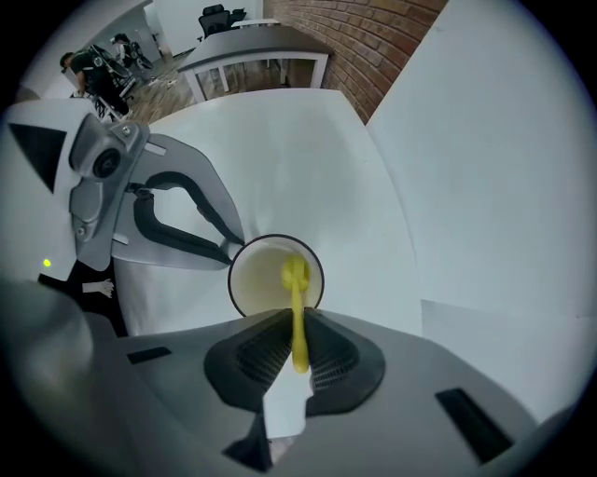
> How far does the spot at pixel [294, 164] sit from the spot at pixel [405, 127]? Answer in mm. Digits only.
216
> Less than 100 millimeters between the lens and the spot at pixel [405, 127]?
No
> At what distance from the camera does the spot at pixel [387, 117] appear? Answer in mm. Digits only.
202
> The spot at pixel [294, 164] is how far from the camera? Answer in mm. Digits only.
228
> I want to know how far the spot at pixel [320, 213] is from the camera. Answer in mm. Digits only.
221
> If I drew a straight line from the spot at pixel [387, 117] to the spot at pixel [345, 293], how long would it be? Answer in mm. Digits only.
344
